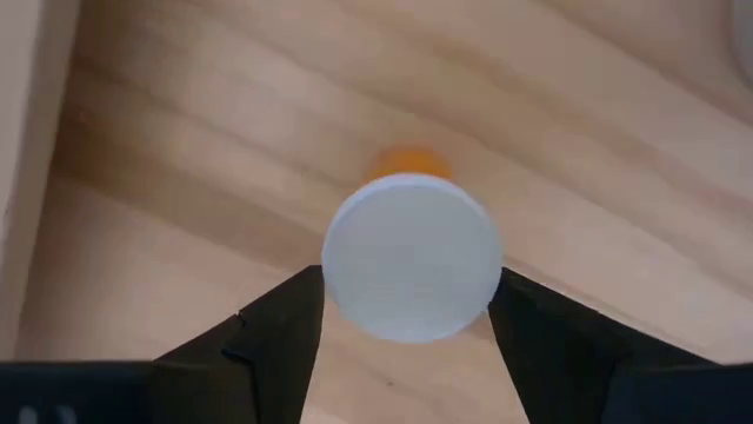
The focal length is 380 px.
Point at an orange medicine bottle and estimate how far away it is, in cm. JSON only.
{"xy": [407, 159], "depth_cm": 15.4}
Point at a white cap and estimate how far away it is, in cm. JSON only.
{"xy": [410, 254], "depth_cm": 9.2}
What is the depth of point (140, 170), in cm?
16.4
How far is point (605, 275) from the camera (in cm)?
16.7
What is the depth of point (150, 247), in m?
0.176
